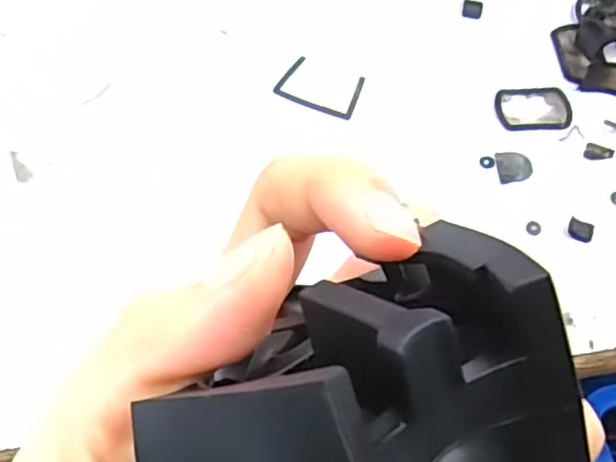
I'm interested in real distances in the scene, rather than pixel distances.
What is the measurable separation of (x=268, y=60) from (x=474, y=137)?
73 mm

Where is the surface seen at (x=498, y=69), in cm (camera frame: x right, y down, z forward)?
(6.4, -5.5, 21.1)

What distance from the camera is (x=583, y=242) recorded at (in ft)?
0.614

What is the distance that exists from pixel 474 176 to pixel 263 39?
8.5 centimetres

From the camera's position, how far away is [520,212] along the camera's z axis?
19.1 centimetres

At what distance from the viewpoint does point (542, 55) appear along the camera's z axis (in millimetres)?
215

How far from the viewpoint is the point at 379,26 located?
0.709 ft

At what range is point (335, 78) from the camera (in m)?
0.207

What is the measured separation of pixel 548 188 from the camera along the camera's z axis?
0.635 ft

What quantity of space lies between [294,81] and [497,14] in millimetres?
78

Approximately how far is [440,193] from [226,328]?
12.5cm

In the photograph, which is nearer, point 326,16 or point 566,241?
point 566,241

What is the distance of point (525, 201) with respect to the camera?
0.192 m

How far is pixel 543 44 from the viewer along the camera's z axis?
0.217 metres

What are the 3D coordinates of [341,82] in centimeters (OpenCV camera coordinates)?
(1.1, -5.0, 20.7)

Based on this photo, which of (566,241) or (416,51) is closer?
(566,241)

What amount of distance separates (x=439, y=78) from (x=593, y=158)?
5.6 cm

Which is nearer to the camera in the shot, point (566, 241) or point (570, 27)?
point (566, 241)

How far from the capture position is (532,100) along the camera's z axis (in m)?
0.207

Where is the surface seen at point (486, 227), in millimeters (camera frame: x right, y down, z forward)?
(55, -1, 190)

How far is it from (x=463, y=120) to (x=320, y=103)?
0.155 ft
